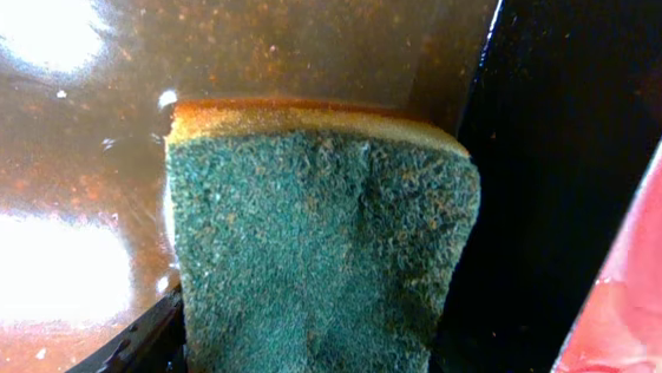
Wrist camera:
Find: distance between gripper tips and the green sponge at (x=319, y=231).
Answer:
Estimated at 0.035m.
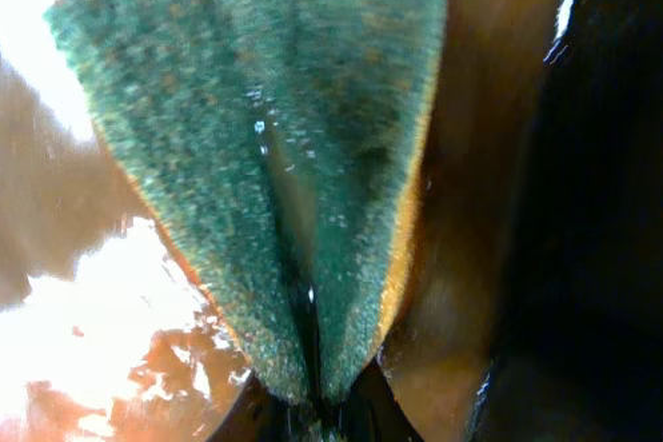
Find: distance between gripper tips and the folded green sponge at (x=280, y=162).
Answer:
Estimated at 0.043m.
